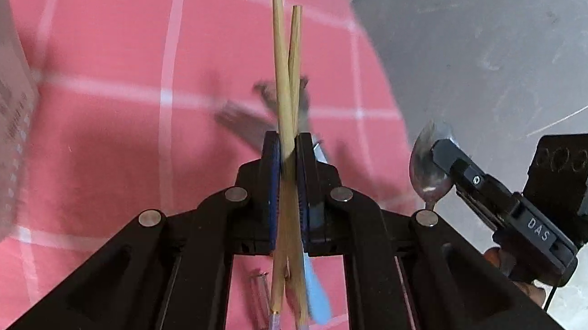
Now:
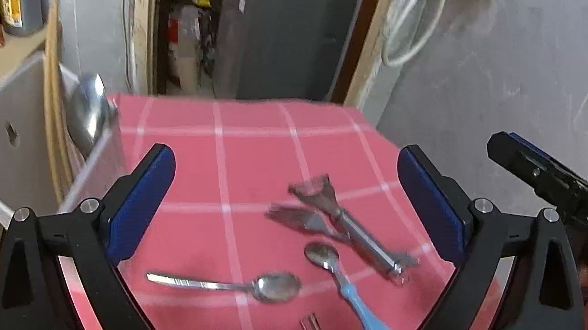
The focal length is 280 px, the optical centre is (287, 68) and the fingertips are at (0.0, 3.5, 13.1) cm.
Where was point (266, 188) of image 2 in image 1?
[226, 76]
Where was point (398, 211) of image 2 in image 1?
[363, 148]
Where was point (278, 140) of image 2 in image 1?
[257, 8]
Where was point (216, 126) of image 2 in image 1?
out of view
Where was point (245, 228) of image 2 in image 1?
[187, 132]
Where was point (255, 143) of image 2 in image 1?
[227, 4]
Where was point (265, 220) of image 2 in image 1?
[215, 125]
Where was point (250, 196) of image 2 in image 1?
[203, 84]
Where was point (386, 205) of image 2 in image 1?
[355, 137]
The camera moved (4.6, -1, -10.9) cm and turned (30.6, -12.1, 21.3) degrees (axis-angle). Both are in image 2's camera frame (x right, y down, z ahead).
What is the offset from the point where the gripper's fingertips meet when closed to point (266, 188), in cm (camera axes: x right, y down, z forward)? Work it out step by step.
Same point in image 1: (226, 76)
Lens distortion: too large to triangulate
Depth by eye ≈ 30.0 cm
Right of the camera ≈ -2.3 cm
Down from the camera ≈ 13.8 cm
Offset = (right, down, depth) − fingertips = (-2.3, 13.8, 30.0) − (0.0, 3.5, 13.1) = (-2.3, 10.3, 16.9) cm
Between the fingers? no
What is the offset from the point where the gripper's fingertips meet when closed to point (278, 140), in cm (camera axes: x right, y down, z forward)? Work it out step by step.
Same point in image 1: (257, 8)
Lens distortion: small
Corrected for the turn = (257, 8) rotated by (-30.6, 12.1, -21.3) degrees = (325, 163)
Shift in x = 325 − 278 = 47 px
Pixels from centre = 325 − 287 = 38 px
Depth = (focal length × move right − pixels from centre × move ahead) / shift = (280 × 4.6 − 38 × (-10.9)) / 47 = (1288 − (-414.2)) / 47 = 1702.2 / 47 = 36.2 cm
Right of the camera ≈ -1.1 cm
Down from the camera ≈ 9.5 cm
Offset = (right, down, depth) − fingertips = (-1.1, 9.5, 36.2) − (0.0, 3.5, 13.1) = (-1.1, 6.0, 23.1) cm
Between the fingers? no
